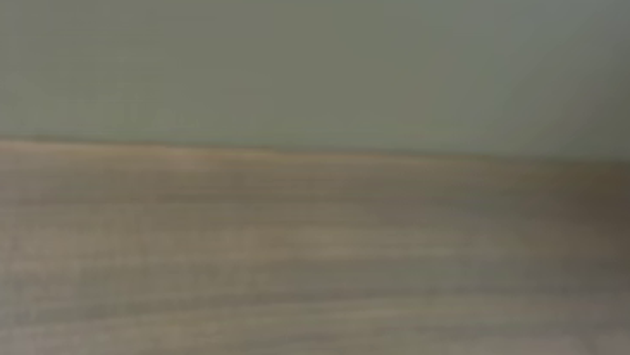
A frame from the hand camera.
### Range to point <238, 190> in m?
0.579

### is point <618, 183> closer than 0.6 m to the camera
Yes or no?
No.

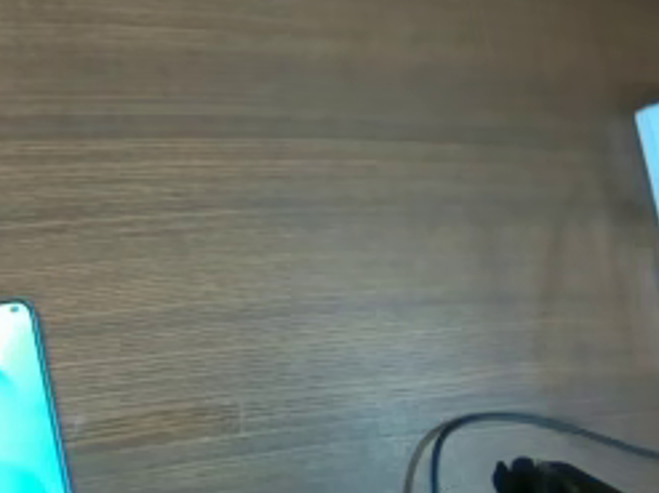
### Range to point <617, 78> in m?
0.661

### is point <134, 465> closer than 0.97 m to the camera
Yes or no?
Yes.

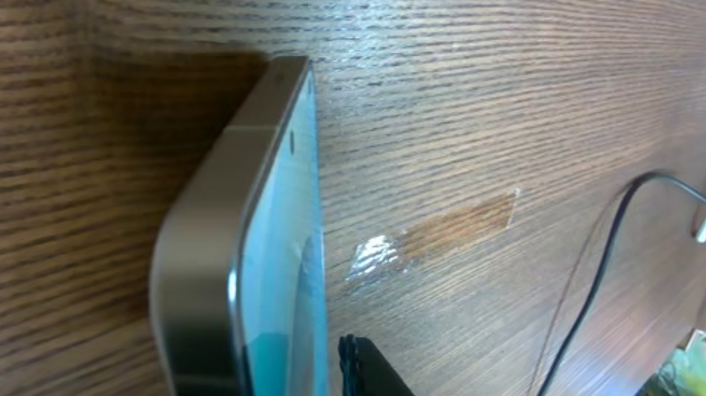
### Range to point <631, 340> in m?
0.497

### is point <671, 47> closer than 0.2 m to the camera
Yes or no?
No.

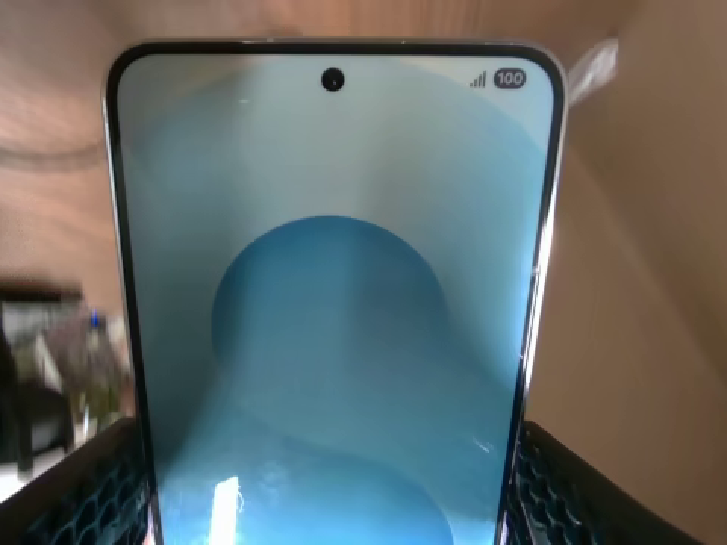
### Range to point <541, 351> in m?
0.870

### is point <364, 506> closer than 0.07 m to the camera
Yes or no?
No.

